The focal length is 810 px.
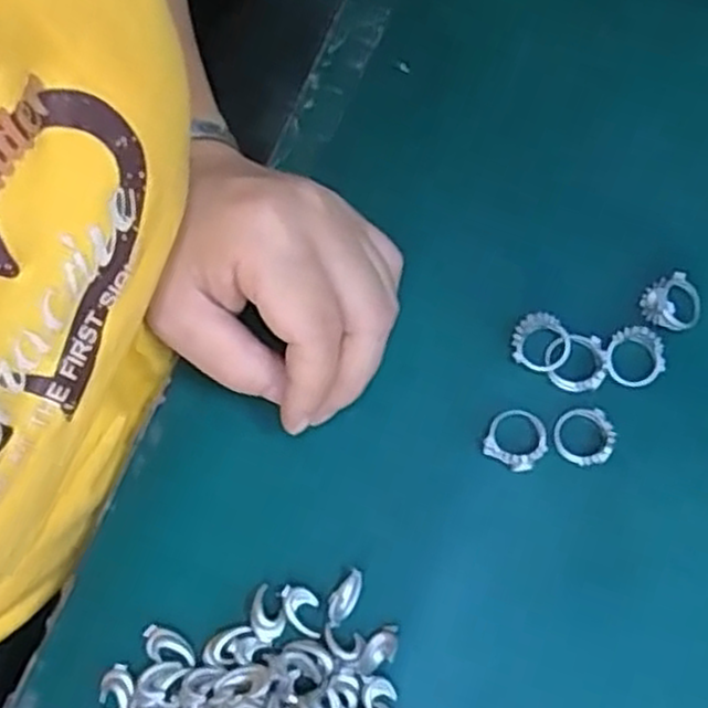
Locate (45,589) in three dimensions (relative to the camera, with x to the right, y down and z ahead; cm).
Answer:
(-12.3, 9.4, 32.8)

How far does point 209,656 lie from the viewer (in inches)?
11.19

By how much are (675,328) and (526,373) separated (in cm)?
6.0

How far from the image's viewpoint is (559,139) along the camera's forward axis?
0.341 meters

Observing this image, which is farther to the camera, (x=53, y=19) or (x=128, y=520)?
(x=128, y=520)

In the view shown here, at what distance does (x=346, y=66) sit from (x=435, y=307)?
0.114 m

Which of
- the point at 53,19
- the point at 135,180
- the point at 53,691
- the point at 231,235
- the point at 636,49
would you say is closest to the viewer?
the point at 53,19

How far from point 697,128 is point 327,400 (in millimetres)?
194

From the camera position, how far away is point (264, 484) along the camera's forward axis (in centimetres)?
30.1

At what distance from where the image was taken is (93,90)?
8.28 inches

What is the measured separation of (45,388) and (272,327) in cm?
7.3

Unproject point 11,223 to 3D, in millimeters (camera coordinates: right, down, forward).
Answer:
(-83, -32, 205)

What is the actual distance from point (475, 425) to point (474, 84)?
0.149 metres

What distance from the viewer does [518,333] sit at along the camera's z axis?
1.011 feet

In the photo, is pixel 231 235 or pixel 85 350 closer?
pixel 85 350

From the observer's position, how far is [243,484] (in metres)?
0.302

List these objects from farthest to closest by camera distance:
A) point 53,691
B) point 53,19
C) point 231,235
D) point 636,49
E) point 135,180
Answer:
1. point 636,49
2. point 53,691
3. point 231,235
4. point 135,180
5. point 53,19

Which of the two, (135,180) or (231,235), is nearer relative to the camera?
(135,180)

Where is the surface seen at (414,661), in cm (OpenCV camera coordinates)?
(2.2, 10.9, 28.3)

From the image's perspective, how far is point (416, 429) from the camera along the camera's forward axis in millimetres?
306

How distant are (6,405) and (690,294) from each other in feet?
0.792

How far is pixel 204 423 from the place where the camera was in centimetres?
31.0

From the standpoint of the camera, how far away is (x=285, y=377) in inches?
11.04
